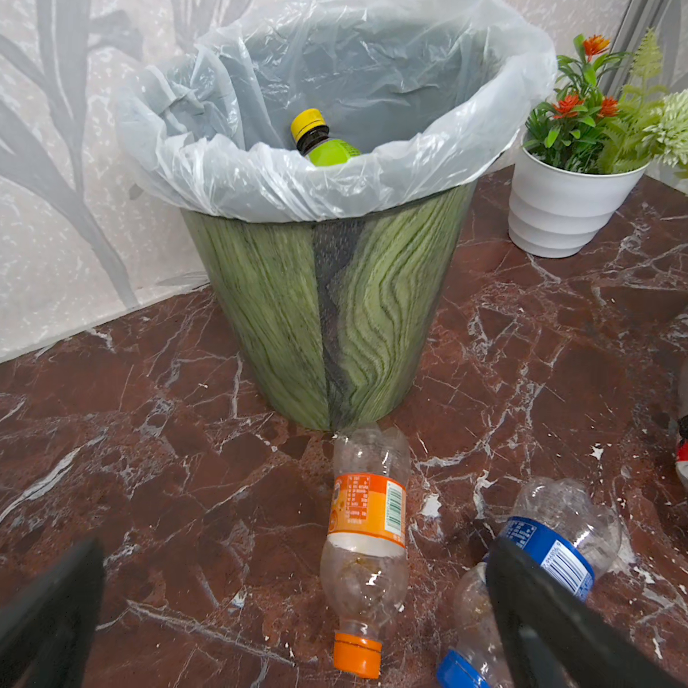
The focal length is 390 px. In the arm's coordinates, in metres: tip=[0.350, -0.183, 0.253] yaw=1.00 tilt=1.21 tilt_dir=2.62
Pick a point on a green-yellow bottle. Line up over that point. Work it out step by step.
Green-yellow bottle: at (325, 150)
Going straight down, the gripper lands at: (329, 666)
Error right in the picture ≈ 0.026 m
Error up in the picture ≈ 0.298 m
Picture right, in the arm's axes = (cos(yaw), sin(yaw)) = (cos(1.00), sin(1.00)) = (0.540, 0.841)
Picture up, in the arm's axes = (-sin(yaw), cos(yaw)) = (-0.841, 0.540)
Move = error right · picture right + error up · picture up = 0.026 · (0.540, 0.841) + 0.298 · (-0.841, 0.540) = (-0.237, 0.183) m
Goal = tip + move = (0.350, -0.183) + (-0.237, 0.183) = (0.113, 0.000) m
Distance to move = √((-0.237)² + 0.183²) = 0.299 m
Lined up already (within 0.02 m)? 0.299 ≥ 0.02, so no
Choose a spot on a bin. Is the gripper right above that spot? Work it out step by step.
Bin: at (340, 311)
Going straight down, the gripper lands at: (329, 666)
Error right in the picture ≈ 0.024 m
Error up in the picture ≈ 0.150 m
Picture right, in the arm's axes = (cos(yaw), sin(yaw)) = (cos(1.00), sin(1.00)) = (0.540, 0.841)
Picture up, in the arm's axes = (-sin(yaw), cos(yaw)) = (-0.841, 0.540)
Move = error right · picture right + error up · picture up = 0.024 · (0.540, 0.841) + 0.150 · (-0.841, 0.540) = (-0.113, 0.101) m
Goal = tip + move = (0.350, -0.183) + (-0.113, 0.101) = (0.237, -0.082) m
Distance to move = √((-0.113)² + 0.101²) = 0.152 m
Lined up (within 0.02 m)? 0.152 ≥ 0.02, so no
